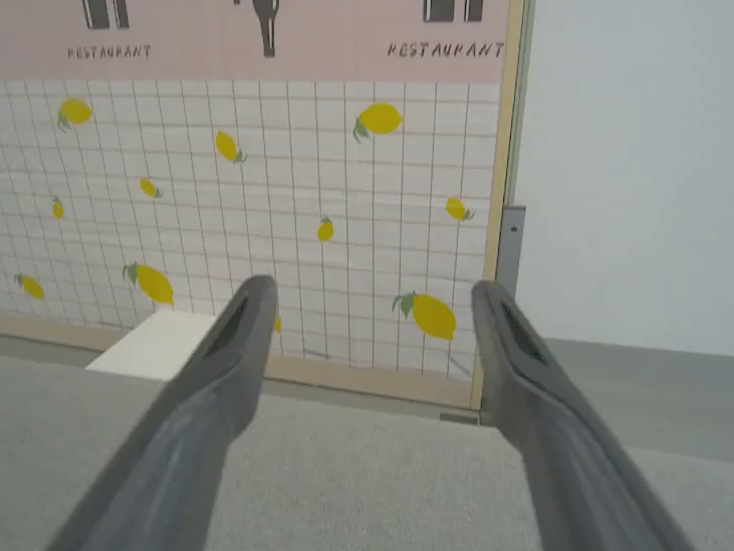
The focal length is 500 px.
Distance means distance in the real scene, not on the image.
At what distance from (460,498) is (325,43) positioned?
68.5 centimetres

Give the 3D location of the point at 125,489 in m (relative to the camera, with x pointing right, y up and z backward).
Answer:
(-0.031, -0.027, -0.063)

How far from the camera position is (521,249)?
3.434ft

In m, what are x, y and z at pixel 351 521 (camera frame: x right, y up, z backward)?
(-0.011, -0.166, -0.343)

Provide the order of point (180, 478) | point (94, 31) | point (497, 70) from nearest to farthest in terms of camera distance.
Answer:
1. point (180, 478)
2. point (497, 70)
3. point (94, 31)

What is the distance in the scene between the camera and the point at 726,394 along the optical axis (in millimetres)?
1079

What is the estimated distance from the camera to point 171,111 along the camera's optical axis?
0.880 metres

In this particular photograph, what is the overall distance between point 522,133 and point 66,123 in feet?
2.944

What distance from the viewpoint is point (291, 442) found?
16.36 inches

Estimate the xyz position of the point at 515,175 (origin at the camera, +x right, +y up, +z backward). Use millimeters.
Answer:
(294, 199, -977)

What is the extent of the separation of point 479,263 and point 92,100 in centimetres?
78.6

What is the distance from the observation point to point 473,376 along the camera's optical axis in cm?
95.4

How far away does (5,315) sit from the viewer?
1.213 meters

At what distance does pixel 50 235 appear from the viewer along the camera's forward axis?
3.502ft

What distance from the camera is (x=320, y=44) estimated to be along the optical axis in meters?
0.775

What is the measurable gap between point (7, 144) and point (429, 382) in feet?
3.304

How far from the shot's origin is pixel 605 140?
0.924m

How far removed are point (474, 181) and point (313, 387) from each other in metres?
0.554

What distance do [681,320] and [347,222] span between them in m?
0.725

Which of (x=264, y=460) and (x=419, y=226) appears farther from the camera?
(x=419, y=226)

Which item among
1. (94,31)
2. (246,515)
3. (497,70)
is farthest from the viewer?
(94,31)

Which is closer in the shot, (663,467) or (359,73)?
(663,467)
